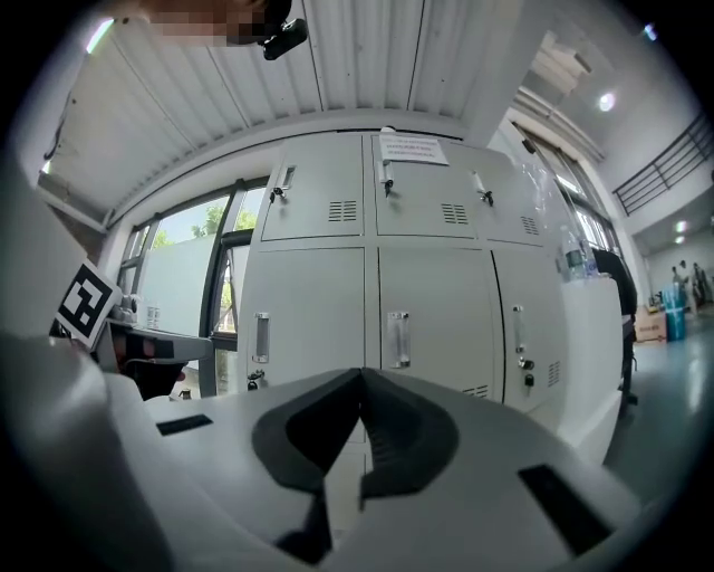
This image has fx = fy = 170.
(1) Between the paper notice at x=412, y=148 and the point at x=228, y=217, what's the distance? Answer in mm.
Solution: ~1560 mm
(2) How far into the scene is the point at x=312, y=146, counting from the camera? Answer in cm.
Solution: ~46.0 cm
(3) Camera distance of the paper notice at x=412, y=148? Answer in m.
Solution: ~0.445 m
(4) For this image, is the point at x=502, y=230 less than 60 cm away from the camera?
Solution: Yes
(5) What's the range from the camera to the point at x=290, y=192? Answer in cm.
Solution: ~41.3 cm
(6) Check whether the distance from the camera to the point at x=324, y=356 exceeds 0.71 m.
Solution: No
